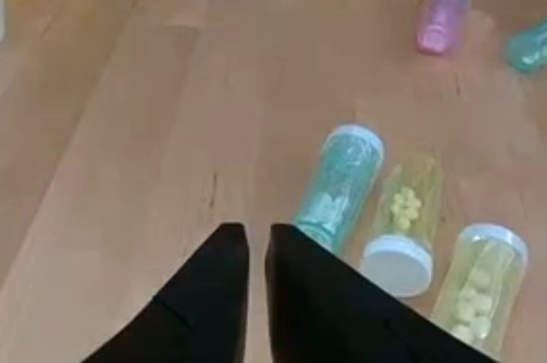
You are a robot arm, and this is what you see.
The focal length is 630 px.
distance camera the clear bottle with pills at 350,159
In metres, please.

0.281

